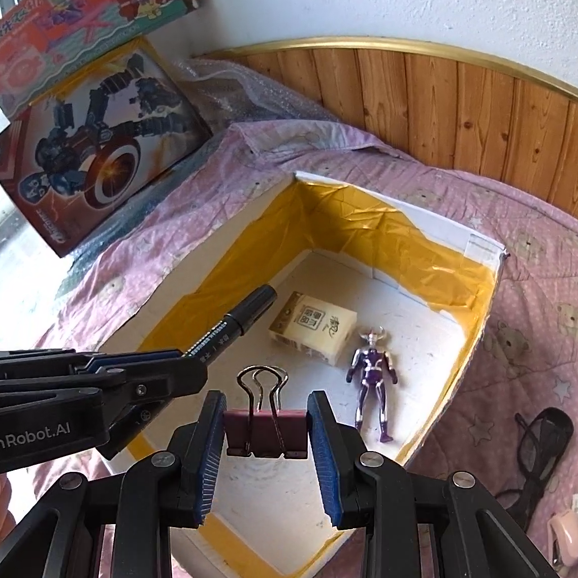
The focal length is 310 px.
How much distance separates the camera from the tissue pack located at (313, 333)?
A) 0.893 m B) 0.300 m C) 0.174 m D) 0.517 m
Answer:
B
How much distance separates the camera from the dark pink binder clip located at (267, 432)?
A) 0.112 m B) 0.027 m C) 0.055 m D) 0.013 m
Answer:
A
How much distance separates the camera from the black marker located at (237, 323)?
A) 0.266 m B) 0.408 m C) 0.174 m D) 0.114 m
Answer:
C
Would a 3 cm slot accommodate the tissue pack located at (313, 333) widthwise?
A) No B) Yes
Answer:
A
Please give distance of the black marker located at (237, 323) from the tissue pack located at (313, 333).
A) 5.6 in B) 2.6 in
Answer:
A
